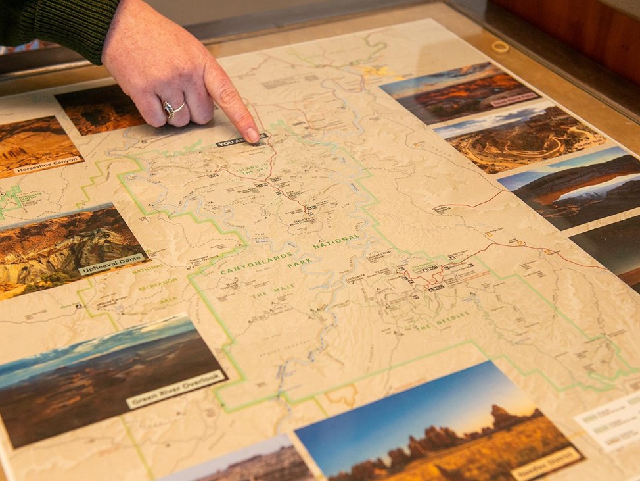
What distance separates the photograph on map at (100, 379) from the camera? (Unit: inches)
Approximately 31.7 inches.
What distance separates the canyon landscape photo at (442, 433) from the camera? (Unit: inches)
Approximately 30.9 inches.
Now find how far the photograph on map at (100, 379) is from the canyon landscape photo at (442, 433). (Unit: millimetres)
Approximately 222 millimetres.
